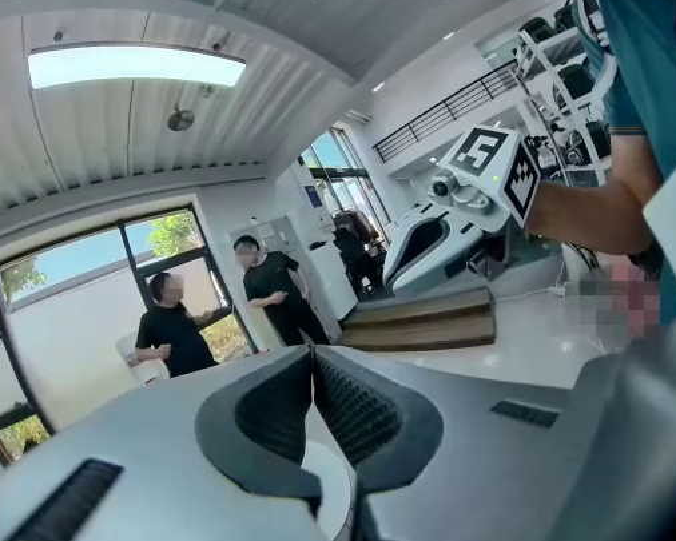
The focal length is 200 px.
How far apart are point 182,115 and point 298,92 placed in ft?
5.202

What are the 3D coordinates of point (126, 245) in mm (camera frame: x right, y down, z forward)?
(-2755, -264, 1793)

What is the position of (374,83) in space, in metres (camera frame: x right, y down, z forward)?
(0.541, -2.323, 1.930)

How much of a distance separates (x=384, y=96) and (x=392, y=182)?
3892 millimetres

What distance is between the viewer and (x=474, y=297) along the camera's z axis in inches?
90.08

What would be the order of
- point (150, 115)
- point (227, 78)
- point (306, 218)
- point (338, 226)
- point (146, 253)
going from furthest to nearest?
1. point (338, 226)
2. point (306, 218)
3. point (146, 253)
4. point (150, 115)
5. point (227, 78)

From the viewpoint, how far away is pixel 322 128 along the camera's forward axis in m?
2.524

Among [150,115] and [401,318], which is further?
[401,318]

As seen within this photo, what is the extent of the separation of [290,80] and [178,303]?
264.7 cm

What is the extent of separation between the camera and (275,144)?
2899mm

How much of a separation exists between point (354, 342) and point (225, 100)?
3490mm

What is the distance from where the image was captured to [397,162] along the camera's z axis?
27.135ft

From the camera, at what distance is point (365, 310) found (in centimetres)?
340.7

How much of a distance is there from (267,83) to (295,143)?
47.29 inches

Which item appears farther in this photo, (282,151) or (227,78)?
(282,151)

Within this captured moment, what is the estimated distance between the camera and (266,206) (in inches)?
130.84

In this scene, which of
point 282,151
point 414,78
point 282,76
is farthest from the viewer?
point 414,78

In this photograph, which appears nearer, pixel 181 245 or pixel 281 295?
pixel 281 295

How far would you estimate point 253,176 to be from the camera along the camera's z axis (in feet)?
10.193

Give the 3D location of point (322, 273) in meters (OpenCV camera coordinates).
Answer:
(-0.241, 0.045, 3.192)

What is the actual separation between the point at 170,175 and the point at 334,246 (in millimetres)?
2837

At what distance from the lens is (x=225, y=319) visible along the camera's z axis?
2.795m

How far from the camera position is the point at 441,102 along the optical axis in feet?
19.932
